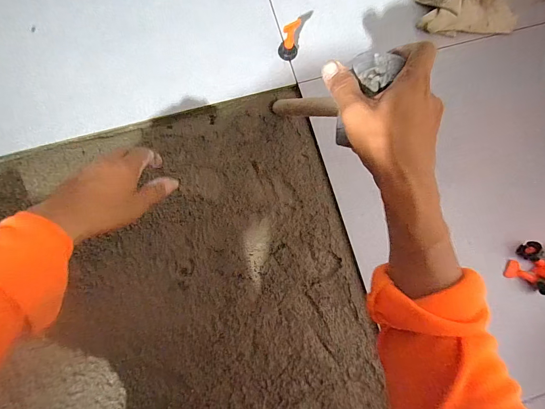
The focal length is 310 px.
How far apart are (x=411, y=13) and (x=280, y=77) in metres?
0.28

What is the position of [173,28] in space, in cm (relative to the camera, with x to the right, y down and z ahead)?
(-17.4, -30.9, 55.2)

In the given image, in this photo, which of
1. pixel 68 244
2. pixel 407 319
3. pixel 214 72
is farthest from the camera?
pixel 214 72

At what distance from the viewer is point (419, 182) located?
0.24 metres

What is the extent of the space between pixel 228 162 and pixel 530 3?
2.107 ft

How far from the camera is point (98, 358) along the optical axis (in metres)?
0.47

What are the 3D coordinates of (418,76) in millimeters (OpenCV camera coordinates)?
(123, -108, 266)

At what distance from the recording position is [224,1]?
0.57 meters

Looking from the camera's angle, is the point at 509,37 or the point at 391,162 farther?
the point at 509,37

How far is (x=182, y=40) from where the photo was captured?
55.0cm

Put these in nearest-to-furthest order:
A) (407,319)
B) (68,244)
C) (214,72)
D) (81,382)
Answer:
(407,319), (68,244), (81,382), (214,72)

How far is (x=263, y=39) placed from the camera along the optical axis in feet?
1.84

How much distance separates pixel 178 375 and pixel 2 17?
2.167ft

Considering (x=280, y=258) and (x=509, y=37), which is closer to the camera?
(x=280, y=258)

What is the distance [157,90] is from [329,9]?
34.6cm

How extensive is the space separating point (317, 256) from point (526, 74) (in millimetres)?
536

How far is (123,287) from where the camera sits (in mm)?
488

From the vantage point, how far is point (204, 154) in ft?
1.74

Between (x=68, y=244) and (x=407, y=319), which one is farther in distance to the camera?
(x=68, y=244)

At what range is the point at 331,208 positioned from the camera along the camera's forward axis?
524mm

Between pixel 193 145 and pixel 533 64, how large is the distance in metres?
0.65

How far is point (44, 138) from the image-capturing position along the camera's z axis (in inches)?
20.25

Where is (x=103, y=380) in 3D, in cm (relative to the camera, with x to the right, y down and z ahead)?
(-25.2, 26.2, 46.7)
